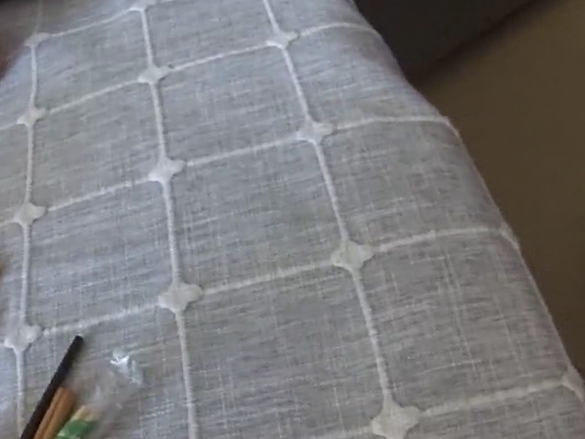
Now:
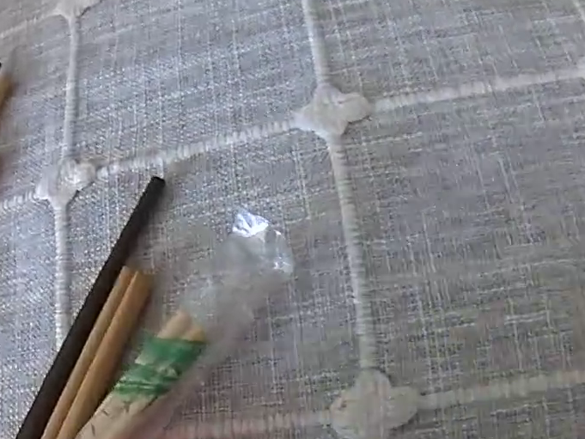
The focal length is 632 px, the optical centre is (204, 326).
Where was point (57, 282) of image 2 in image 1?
[18, 398]
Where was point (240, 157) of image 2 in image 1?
[126, 324]
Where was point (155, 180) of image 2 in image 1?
[77, 338]
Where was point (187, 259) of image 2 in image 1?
[95, 383]
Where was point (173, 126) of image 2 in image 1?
[88, 304]
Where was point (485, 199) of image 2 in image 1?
[263, 344]
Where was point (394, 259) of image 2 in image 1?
[210, 381]
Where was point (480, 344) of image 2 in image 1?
[256, 424]
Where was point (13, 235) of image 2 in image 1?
out of view
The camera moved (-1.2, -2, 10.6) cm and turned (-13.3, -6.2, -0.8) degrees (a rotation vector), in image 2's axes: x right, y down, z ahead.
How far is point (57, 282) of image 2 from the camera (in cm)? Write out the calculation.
Same point in image 1: (18, 398)
Lens distortion: too large to triangulate
Depth ≈ 15.8 cm
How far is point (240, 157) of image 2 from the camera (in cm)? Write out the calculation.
Same point in image 1: (126, 324)
Lens distortion: small
Corrected for the turn = (126, 324) rotated by (13.3, 6.2, 0.8) degrees = (195, 174)
Shift in x = 195 - 240 = -45 px
Pixels from centre = 195 - 204 = -9 px
Depth = (focal length * move right - pixels from centre * move ahead) / shift = (632 * (-1.2) - (-9) * 10.6) / (-45) = (-758.4 - (-95.4)) / (-45) = -663 / (-45) = 14.7 cm
